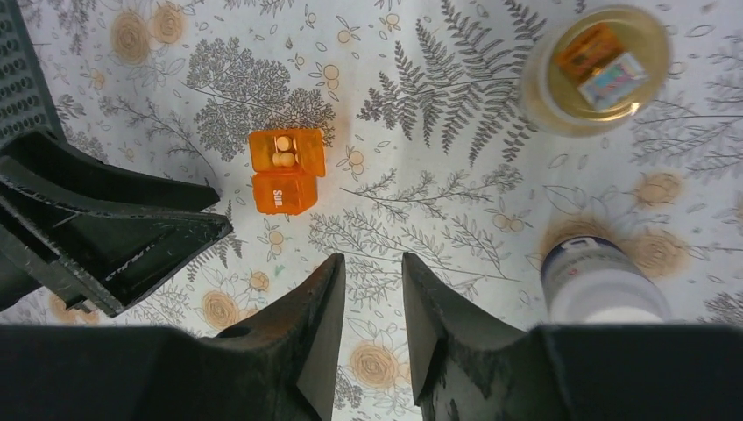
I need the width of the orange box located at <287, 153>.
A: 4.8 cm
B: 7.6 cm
A
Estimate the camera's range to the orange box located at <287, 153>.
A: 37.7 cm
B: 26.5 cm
B
